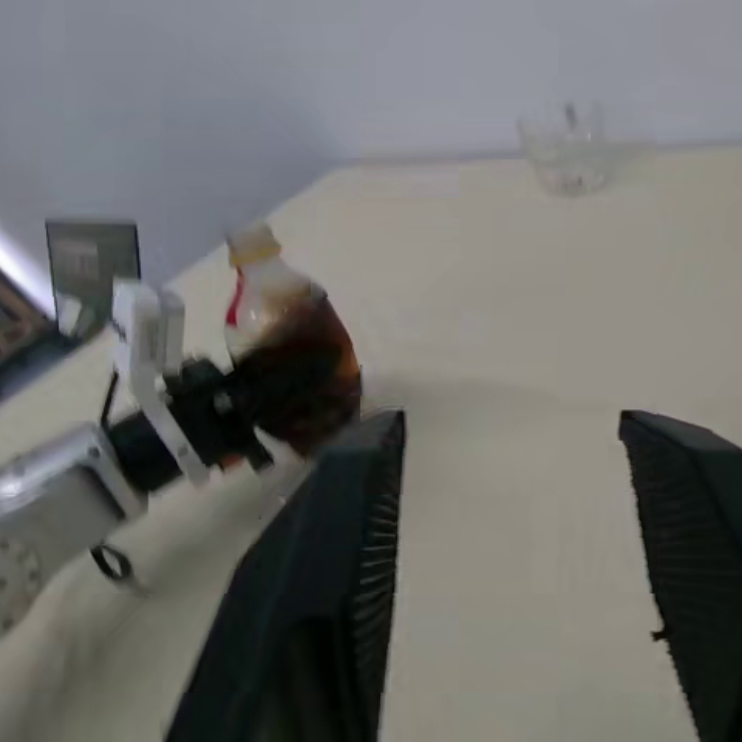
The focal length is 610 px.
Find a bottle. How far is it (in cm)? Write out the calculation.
Position in the image: (282, 320)
Edge pixels: (233, 358), (339, 319)
Size in the image = sqrt((339 - 233)^2 + (358 - 319)^2) = 113 px
True size: about 6.8 cm
Distance from the camera = focal length * true size / size in the image = 610 * 6.8 / 113 = 36.7 cm
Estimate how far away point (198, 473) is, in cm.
35.2
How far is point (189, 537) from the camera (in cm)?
40.3
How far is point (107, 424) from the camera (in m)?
0.35
